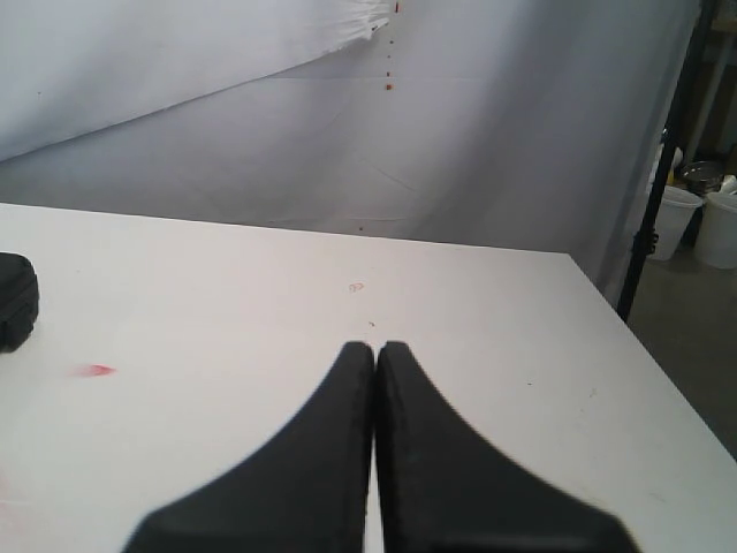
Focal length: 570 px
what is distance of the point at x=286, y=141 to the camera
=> 93.5 cm
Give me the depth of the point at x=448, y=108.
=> 93.3 cm
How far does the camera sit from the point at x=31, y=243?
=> 59.1 cm
